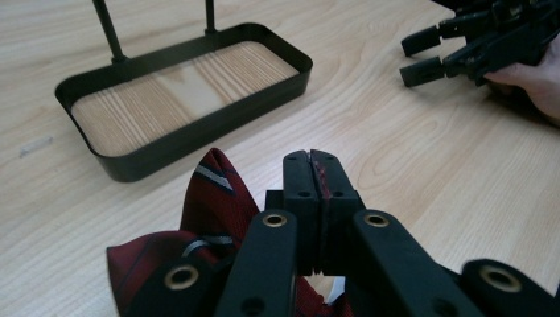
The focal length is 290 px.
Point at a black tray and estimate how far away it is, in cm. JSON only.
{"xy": [198, 130], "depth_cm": 21.4}
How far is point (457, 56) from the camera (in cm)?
26.9
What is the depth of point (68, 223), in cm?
18.2
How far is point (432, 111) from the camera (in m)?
0.30
